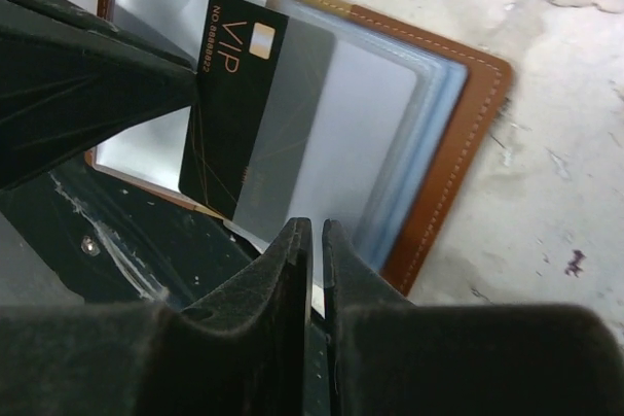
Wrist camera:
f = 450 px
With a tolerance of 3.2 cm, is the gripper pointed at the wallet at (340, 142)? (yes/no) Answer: yes
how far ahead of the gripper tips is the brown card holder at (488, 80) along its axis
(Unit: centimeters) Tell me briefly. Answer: 2.8 cm in the pointing direction.
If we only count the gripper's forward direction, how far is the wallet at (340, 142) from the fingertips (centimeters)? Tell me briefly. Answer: The wallet at (340, 142): 2.6 cm.
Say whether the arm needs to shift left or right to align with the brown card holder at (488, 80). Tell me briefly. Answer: The answer is right.
